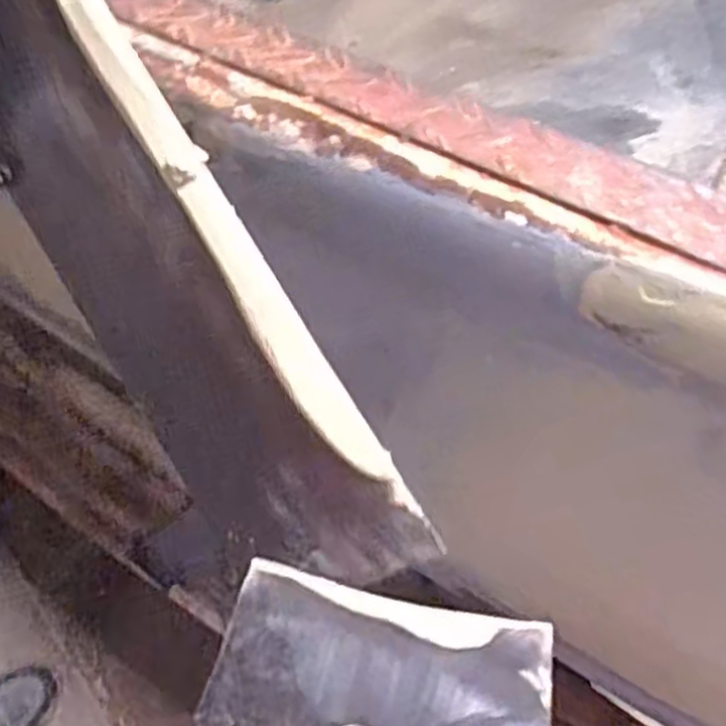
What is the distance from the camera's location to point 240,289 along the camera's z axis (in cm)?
26.9

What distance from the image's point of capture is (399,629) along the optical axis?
290 millimetres

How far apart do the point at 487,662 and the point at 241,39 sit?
319 millimetres

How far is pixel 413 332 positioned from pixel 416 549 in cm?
17.4

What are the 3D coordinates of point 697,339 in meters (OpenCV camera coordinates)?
(0.142, -0.013, 0.342)

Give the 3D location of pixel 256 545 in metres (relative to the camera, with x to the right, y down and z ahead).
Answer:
(-0.044, 0.069, 0.311)

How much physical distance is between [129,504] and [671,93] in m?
0.92

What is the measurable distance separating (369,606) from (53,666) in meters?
1.10

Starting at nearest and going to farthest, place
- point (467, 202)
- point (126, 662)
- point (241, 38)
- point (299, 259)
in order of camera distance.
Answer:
point (467, 202) → point (241, 38) → point (299, 259) → point (126, 662)

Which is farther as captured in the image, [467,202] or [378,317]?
[378,317]

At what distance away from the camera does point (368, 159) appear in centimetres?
36.2

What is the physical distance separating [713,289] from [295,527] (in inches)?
7.77

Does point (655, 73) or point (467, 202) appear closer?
point (467, 202)

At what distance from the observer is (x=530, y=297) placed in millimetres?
366

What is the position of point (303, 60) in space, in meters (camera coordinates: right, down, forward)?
(-0.033, -0.166, 0.388)

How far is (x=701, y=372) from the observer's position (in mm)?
356

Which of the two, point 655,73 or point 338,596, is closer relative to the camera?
point 338,596

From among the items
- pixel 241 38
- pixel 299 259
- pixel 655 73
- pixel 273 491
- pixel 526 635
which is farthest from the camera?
pixel 655 73

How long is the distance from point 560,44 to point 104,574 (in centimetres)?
112.8

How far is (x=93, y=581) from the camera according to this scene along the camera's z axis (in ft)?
4.26

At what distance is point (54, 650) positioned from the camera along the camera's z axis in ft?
4.06

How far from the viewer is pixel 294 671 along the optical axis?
30.5cm

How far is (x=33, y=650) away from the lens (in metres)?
1.23
